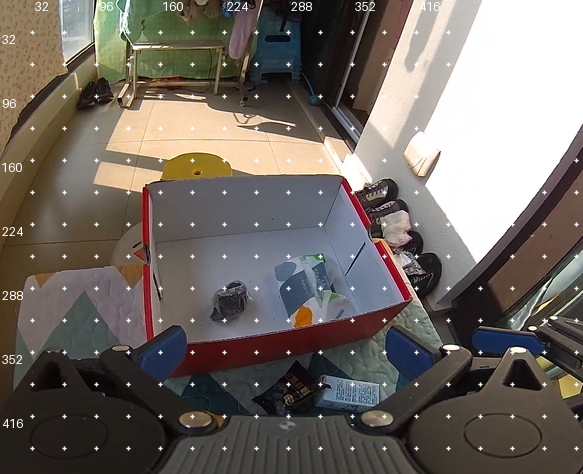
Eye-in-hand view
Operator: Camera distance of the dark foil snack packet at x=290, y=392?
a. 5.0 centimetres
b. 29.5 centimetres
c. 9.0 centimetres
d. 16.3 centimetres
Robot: b
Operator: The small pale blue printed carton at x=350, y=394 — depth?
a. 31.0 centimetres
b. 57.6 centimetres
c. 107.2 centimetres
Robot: a
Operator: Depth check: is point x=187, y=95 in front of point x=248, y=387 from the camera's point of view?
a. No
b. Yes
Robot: a
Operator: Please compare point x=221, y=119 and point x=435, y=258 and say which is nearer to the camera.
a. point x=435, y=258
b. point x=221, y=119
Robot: a
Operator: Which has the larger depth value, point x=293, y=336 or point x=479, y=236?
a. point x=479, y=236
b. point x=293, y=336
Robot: a
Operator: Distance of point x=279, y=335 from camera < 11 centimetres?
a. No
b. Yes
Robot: a
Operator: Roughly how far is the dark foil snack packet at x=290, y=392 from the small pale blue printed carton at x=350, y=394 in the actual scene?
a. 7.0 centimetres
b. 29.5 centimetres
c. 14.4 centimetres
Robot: a
